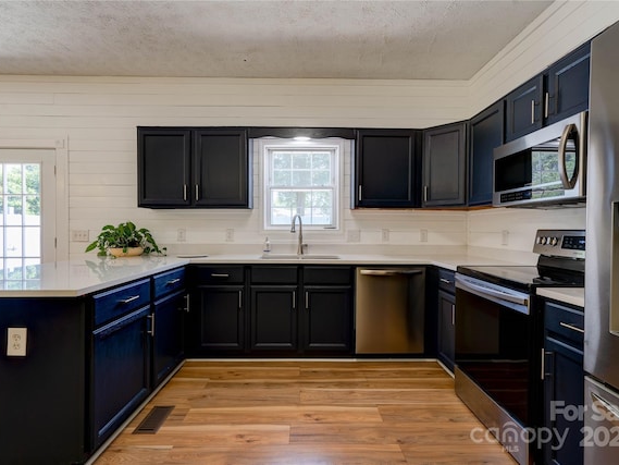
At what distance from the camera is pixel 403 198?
3.42 meters

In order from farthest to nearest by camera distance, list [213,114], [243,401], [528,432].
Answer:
[213,114] → [243,401] → [528,432]

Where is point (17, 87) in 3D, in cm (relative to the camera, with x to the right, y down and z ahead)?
(-293, -145, 367)

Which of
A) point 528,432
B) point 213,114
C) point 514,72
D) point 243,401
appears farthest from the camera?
point 213,114

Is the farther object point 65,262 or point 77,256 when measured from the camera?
point 77,256

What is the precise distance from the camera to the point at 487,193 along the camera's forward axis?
2.65 m

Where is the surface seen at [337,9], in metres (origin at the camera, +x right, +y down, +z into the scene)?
(0.20, -1.55, 2.52)

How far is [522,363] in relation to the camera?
5.71ft

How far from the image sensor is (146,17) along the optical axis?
266cm

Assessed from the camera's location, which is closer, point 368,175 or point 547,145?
point 547,145

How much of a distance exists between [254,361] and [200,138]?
2.08 meters

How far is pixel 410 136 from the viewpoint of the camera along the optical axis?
3.39m

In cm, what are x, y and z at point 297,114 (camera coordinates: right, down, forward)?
(-12, -120, 370)

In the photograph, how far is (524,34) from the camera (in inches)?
109

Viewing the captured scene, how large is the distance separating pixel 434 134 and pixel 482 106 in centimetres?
65

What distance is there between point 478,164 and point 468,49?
106cm

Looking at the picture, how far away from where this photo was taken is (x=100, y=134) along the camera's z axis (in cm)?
371

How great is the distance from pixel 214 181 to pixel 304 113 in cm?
114

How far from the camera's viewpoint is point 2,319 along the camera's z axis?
1.68m

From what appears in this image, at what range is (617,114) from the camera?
3.65 ft

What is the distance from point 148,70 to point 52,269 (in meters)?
2.18

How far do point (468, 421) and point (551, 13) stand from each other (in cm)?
277
